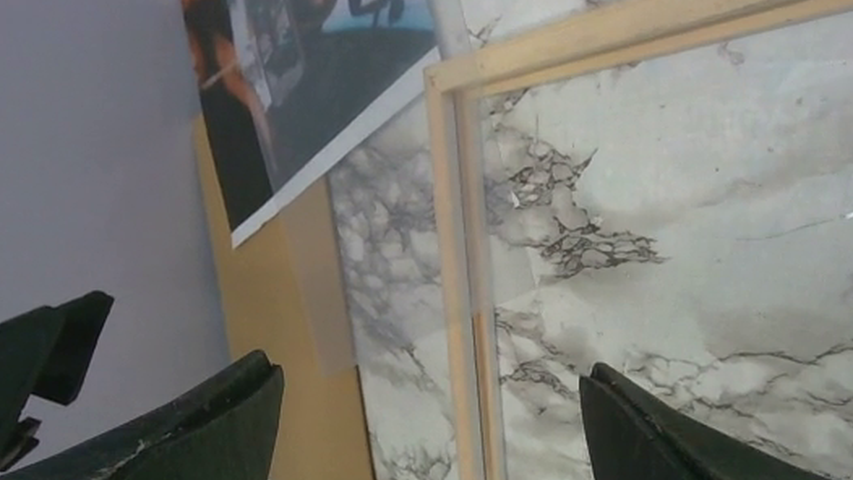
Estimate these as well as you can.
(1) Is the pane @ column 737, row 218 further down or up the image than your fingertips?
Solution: In the image, the pane @ column 737, row 218 appears further up.
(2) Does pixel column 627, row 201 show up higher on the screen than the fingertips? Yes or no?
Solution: Yes.
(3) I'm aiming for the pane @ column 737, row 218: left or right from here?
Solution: Right, no doubt.
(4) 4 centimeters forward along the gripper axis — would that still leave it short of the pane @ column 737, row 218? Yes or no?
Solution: Yes
